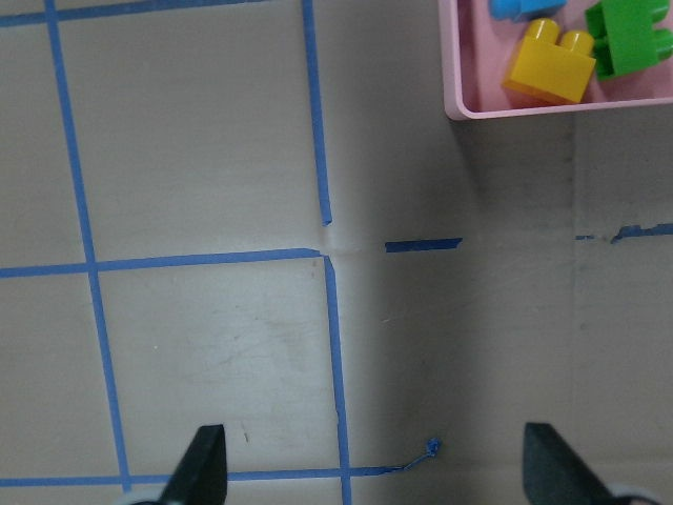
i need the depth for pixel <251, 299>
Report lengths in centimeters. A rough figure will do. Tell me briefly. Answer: From the lens, pixel <251, 299> is about 49 cm away.
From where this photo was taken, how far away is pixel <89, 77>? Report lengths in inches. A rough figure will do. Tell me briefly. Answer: Measured from the camera, pixel <89, 77> is 18 in away.
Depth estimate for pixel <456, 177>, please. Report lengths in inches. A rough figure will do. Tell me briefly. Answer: Relative to the camera, pixel <456, 177> sits at a depth of 18 in.
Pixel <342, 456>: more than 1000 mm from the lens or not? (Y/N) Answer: N
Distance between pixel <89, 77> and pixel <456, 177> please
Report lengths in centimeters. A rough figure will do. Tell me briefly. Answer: In the real scene, pixel <89, 77> and pixel <456, 177> are separated by 36 cm, point to point.
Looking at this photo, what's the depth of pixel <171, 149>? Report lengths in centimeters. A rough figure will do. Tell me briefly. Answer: The z-distance from the camera to pixel <171, 149> is 47 cm.
